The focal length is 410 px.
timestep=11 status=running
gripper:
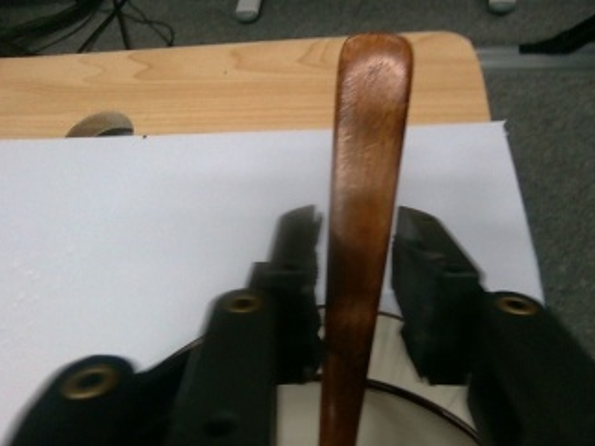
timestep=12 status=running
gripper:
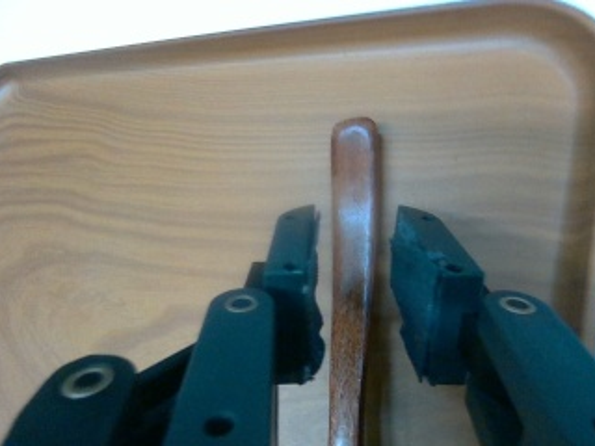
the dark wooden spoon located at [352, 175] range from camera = 11 centimetres
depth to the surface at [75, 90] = 25 centimetres
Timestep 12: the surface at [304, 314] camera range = 8 centimetres
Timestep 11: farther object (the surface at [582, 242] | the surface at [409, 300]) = The surface at [582, 242]
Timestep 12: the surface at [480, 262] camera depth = 11 centimetres
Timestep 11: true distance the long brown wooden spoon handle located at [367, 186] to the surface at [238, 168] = 15 centimetres
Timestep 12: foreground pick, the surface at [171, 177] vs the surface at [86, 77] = The surface at [171, 177]
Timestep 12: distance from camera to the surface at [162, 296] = 16 centimetres
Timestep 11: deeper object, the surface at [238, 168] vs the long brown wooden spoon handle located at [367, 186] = The surface at [238, 168]
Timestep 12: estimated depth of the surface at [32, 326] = 19 centimetres
